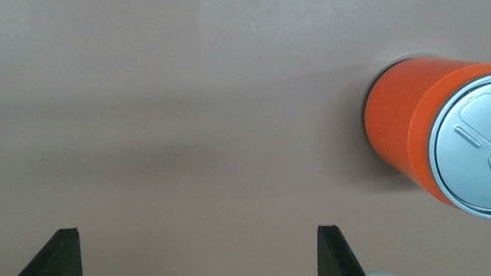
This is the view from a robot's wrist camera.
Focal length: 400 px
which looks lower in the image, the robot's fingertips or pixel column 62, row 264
pixel column 62, row 264
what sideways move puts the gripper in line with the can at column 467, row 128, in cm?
right: 27.6
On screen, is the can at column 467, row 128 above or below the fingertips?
above
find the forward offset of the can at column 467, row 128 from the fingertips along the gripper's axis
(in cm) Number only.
26.9
